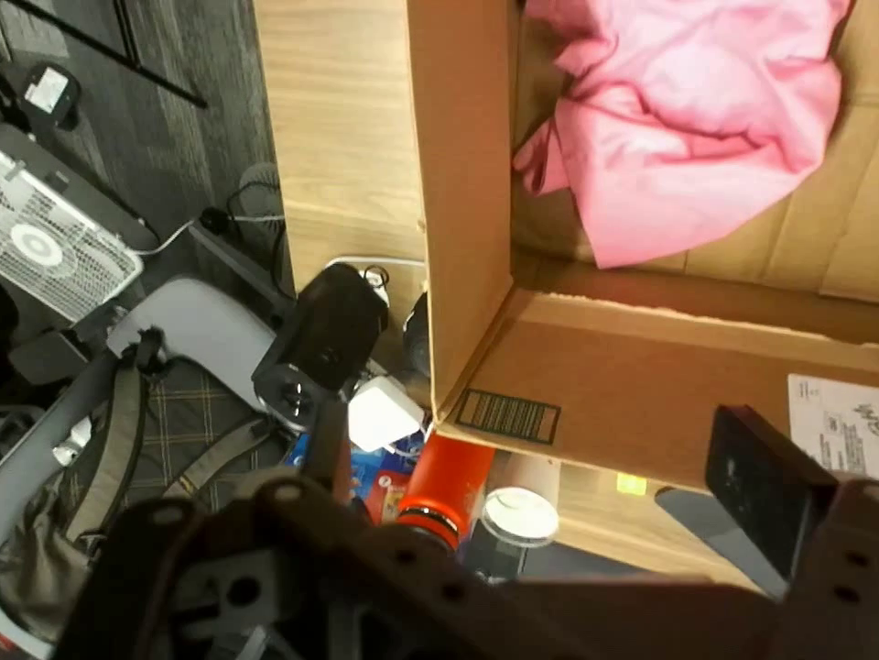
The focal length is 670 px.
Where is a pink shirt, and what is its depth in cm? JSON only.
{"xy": [695, 138], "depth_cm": 54.1}
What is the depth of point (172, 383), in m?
1.405
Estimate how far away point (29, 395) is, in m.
2.198
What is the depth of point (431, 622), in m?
0.080
